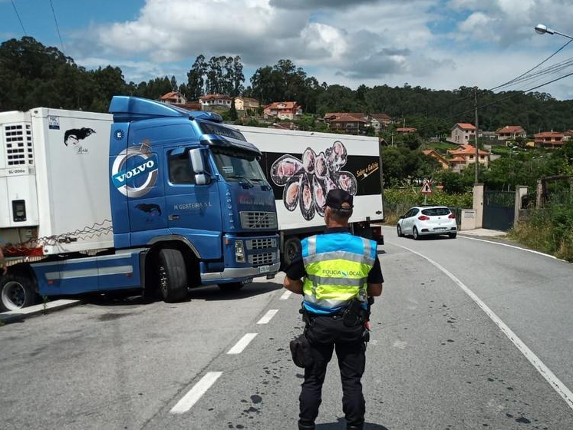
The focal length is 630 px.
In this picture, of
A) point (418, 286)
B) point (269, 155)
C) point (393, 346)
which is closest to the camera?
point (393, 346)

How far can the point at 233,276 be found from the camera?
1141 cm

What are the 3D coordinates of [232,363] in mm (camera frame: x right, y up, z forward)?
(-592, -1618, 6830)

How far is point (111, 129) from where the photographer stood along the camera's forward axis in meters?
12.3

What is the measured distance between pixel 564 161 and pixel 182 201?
38.8 meters

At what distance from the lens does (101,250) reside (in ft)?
40.1

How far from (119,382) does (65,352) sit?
1.84 m

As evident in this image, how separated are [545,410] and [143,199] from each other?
8.48 m

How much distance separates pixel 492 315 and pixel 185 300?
556 centimetres

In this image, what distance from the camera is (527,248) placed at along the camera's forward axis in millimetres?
23842

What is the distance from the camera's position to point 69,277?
11584 millimetres

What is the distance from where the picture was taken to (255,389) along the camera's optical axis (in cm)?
582

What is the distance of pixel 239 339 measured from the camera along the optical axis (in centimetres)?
818

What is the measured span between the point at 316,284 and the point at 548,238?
20249 mm

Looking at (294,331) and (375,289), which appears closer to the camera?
(375,289)

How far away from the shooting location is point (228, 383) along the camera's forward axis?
604cm

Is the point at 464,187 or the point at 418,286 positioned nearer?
the point at 418,286

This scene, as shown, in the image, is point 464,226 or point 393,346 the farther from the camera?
point 464,226

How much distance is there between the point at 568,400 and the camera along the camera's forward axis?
5500 mm

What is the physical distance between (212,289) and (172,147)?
11.9 feet

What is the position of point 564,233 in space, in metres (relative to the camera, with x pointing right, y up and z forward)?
(9.24, -0.62, 20.67)

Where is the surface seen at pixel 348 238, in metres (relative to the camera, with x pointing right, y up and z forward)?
(0.43, -0.16, 4.31)

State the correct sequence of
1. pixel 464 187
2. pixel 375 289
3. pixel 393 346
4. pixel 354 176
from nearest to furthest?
pixel 375 289
pixel 393 346
pixel 354 176
pixel 464 187
